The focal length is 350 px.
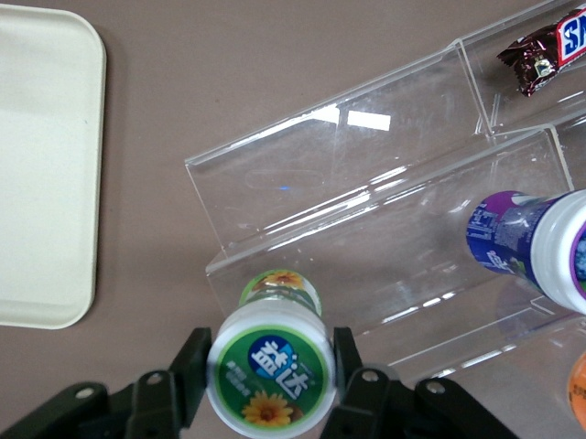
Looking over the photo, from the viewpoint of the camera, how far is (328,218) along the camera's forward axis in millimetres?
305

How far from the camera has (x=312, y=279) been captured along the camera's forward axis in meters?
0.309

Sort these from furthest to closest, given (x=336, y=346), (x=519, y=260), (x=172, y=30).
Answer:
(x=172, y=30)
(x=519, y=260)
(x=336, y=346)

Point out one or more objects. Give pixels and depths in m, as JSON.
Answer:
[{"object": "green gum", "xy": [270, 366], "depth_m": 0.142}]

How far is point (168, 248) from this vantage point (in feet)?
1.010

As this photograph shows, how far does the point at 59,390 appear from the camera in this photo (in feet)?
1.035

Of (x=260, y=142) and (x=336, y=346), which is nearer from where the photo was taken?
(x=336, y=346)

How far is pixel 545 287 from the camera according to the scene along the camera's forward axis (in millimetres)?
151

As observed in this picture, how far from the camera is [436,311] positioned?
1.016 feet

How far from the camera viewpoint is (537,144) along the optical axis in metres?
0.300

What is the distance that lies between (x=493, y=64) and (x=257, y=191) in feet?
0.744

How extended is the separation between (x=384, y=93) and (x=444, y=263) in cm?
15.6

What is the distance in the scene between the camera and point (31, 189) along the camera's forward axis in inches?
11.90

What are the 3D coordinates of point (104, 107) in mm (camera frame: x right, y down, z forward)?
(-165, -97, 300)

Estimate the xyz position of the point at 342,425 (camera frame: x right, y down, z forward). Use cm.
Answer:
(1.0, 4.6, 7.7)

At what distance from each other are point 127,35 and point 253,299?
0.265 metres

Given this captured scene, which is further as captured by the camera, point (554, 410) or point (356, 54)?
point (554, 410)

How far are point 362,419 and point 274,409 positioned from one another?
0.075 meters
